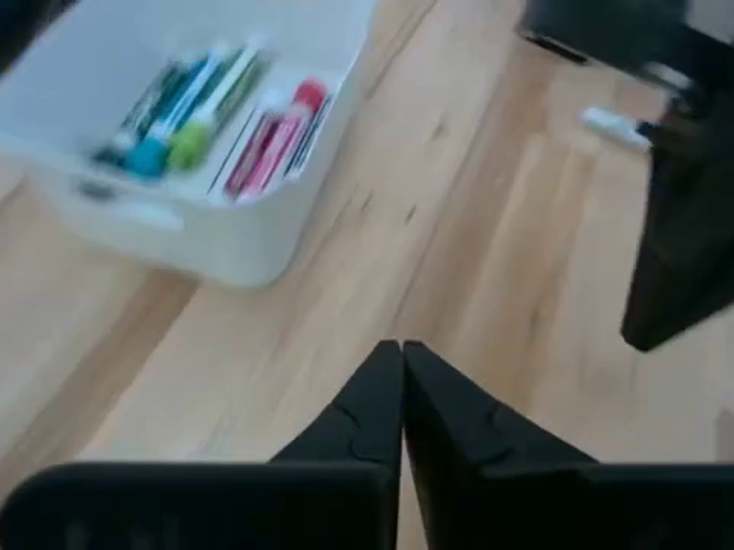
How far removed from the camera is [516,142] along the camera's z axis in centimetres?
33.6

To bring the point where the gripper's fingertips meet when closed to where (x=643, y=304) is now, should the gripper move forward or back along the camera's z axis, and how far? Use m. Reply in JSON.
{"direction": "forward", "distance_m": 0.072}

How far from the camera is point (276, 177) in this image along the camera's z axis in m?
0.277

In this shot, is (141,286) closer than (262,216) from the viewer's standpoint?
No

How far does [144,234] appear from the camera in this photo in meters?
0.232

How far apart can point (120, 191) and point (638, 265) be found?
0.660ft

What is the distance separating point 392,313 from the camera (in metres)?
0.261

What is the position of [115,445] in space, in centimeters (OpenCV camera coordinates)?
(-11.2, 7.6, 21.5)

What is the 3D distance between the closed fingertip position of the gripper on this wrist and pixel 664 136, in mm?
119

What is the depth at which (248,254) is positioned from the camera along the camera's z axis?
9.05 inches

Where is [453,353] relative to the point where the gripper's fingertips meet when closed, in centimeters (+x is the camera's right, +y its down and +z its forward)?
(3.6, 2.0, 14.2)

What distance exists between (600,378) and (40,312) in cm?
28.5

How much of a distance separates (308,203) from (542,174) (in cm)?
15.8

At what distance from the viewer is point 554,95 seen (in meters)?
0.366

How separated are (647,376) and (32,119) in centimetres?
33.0

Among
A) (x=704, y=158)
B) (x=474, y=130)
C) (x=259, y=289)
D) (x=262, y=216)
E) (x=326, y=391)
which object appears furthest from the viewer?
(x=474, y=130)

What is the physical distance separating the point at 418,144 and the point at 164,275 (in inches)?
7.02

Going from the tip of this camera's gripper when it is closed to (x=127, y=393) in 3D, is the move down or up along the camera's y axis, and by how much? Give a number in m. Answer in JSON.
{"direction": "down", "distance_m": 0.035}

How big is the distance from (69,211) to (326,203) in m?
0.134

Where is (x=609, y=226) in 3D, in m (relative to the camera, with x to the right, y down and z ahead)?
(0.148, -0.029, 0.304)

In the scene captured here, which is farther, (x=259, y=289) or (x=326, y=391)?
(x=259, y=289)

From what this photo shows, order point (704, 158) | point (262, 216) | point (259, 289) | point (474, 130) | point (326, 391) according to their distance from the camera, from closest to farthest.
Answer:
point (704, 158)
point (262, 216)
point (326, 391)
point (259, 289)
point (474, 130)

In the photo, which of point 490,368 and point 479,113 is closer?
point 490,368

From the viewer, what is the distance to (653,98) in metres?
0.375

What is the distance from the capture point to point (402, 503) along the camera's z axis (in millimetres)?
213

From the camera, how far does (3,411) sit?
21.8 cm

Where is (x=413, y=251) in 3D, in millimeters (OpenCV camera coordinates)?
(26, -13, 283)
